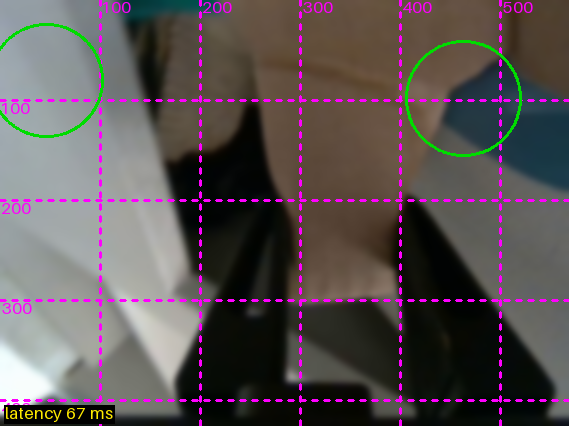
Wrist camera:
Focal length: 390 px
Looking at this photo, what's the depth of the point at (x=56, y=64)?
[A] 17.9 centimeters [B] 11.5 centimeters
B
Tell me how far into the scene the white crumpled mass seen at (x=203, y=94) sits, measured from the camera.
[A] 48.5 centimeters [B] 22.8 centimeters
B
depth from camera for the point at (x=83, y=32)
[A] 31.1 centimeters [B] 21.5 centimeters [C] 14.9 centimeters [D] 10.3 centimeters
D
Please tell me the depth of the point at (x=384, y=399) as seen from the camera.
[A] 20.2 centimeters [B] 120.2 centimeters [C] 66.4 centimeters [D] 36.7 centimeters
A
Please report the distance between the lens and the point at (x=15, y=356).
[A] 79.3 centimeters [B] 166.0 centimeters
A
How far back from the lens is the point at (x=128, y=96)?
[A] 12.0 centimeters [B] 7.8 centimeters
A
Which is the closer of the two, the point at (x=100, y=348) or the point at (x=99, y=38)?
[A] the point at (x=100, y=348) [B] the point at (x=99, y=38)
B
